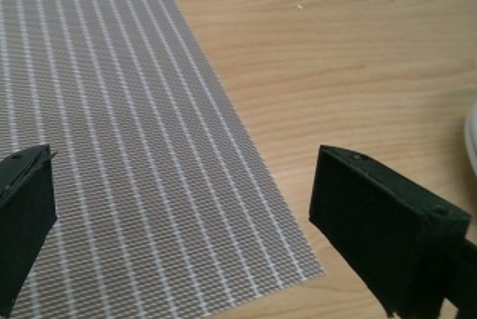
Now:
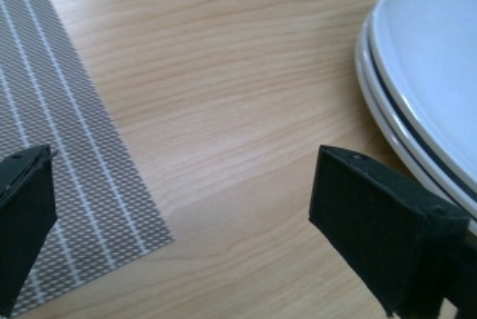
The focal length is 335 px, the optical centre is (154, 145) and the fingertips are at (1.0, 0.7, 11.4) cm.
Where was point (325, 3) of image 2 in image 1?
[426, 83]
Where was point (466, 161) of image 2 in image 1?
out of view
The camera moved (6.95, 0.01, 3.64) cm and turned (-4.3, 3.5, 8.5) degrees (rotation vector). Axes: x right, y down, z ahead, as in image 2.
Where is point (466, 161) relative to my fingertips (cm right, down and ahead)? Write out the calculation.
In image 1: out of view, so can't triangulate
Depth by eye ~ 13.2 cm
Right of the camera ~ 12.5 cm
Down from the camera ~ 0.6 cm
From the fingertips = (right, down, depth) - fingertips = (12.5, 0.6, 13.2) - (1.0, 0.7, 11.4) = (11.5, -0.1, 1.8) cm
Between the fingers? no
